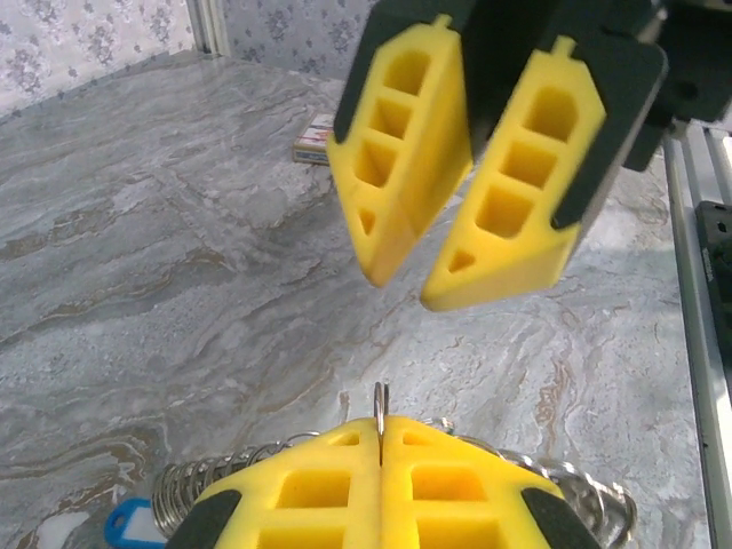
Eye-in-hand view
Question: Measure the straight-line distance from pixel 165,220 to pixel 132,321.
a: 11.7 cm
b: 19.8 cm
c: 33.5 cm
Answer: a

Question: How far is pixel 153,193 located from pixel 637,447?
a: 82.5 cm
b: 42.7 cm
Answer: b

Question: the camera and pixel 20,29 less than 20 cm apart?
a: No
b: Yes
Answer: a

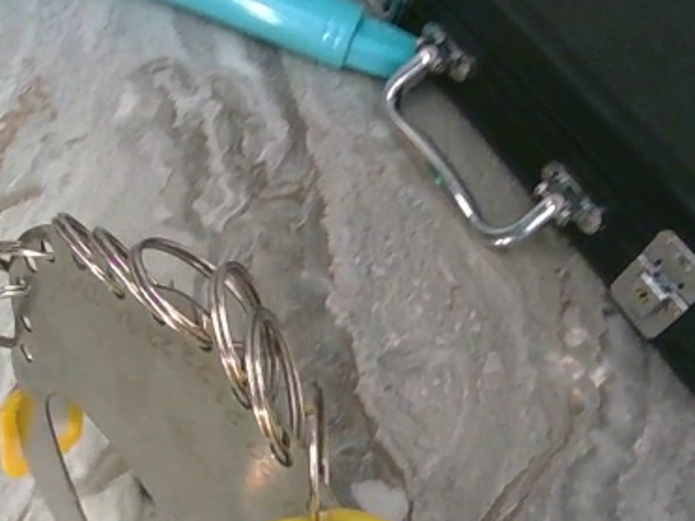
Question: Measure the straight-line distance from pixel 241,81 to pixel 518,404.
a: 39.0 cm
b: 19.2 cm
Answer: b

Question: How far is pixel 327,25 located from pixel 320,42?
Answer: 0.8 cm.

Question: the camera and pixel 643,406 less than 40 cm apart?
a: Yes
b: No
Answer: a

